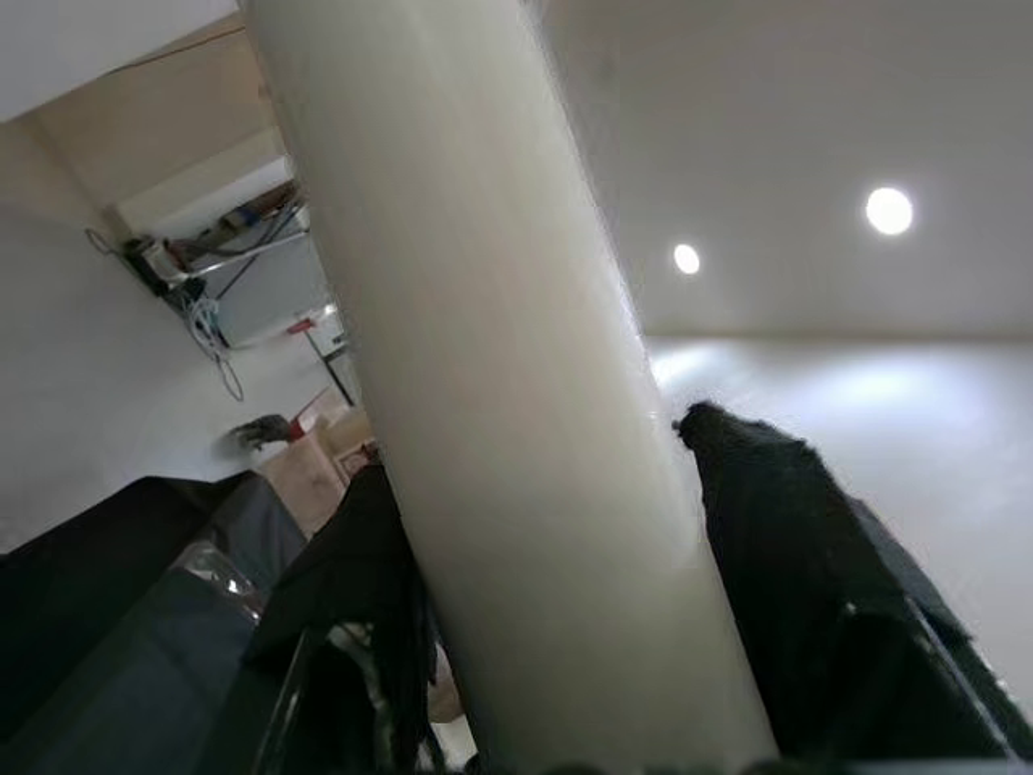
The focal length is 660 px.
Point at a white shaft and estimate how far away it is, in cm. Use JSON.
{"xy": [551, 515], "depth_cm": 6.2}
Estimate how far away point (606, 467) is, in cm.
6.3
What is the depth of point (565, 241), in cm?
6.5
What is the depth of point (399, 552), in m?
0.068
